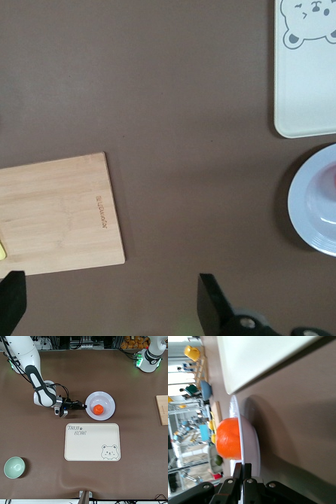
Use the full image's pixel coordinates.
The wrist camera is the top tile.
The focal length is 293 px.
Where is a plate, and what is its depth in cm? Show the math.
Position in the image: (318, 214)
Edges: (328, 146), (328, 255)
Size in pixels = 255 - 146 = 109 px
True size ≈ 21.9 cm
Depth = focal length × true size / size in pixels = 293 × 21.9 / 109 = 58.9 cm
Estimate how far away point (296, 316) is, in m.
0.65
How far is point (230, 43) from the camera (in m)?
0.51
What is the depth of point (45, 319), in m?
0.67
